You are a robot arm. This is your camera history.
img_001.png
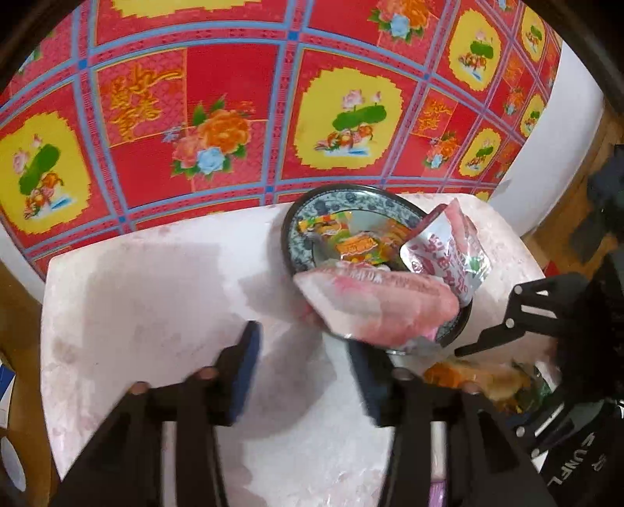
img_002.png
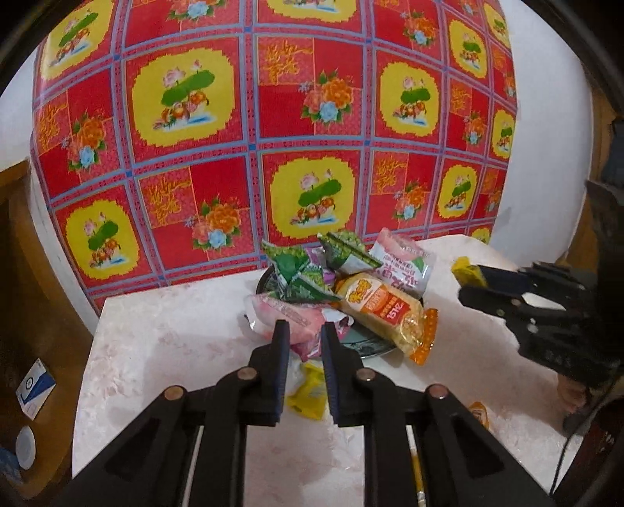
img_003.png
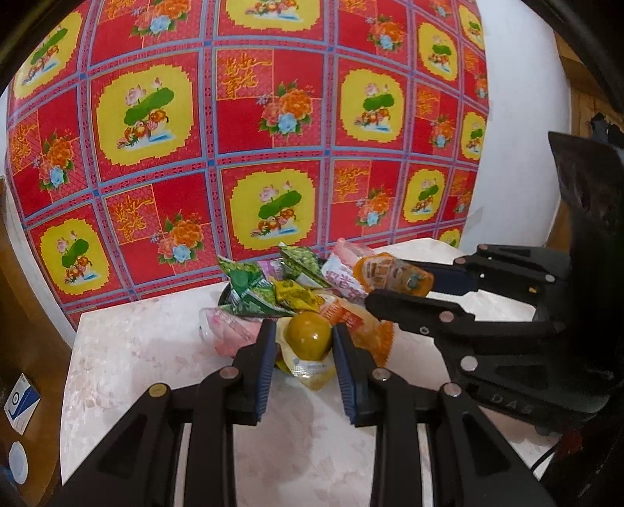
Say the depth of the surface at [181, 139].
about 21.0 cm
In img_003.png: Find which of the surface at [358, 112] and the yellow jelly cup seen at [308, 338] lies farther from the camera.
the surface at [358, 112]
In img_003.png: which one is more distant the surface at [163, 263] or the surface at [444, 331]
the surface at [163, 263]
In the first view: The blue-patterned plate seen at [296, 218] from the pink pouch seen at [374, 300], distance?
about 11.3 cm
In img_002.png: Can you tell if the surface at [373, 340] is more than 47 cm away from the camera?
no
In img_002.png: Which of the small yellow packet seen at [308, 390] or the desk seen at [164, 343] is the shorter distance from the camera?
the small yellow packet
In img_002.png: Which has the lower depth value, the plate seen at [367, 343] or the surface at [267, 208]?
the plate seen at [367, 343]
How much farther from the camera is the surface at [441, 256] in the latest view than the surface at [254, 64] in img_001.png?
23.8 cm
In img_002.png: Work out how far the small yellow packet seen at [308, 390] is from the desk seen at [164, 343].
about 15.3 cm
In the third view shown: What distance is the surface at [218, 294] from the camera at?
about 29.0 cm
